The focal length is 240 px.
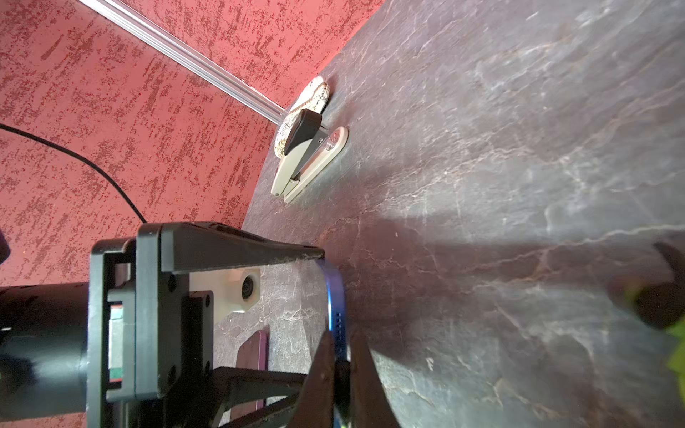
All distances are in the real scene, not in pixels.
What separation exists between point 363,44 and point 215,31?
369 millimetres

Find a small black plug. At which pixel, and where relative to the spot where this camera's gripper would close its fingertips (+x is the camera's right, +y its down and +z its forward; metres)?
(342, 374), offset (0.001, 0.000, -0.016)

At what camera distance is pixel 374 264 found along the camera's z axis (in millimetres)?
193

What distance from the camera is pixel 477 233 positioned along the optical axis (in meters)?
0.138

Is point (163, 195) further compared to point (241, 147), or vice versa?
point (241, 147)

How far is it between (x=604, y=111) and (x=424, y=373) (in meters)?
0.150

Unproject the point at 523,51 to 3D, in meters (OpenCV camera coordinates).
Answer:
(0.119, -0.095, 0.154)

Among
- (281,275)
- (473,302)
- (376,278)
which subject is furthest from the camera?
(281,275)

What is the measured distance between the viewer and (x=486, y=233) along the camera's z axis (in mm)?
134

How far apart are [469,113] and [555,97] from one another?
4.8 centimetres

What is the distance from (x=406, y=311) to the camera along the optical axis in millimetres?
156

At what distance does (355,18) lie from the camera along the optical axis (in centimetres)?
43.1

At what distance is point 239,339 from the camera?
361mm

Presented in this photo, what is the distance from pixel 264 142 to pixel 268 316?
0.521 meters

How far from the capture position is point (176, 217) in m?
0.563

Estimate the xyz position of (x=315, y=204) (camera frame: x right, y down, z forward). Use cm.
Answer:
(-3.0, -0.7, 31.7)

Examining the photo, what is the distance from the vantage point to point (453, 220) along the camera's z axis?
0.152 meters

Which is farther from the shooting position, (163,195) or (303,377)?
(163,195)
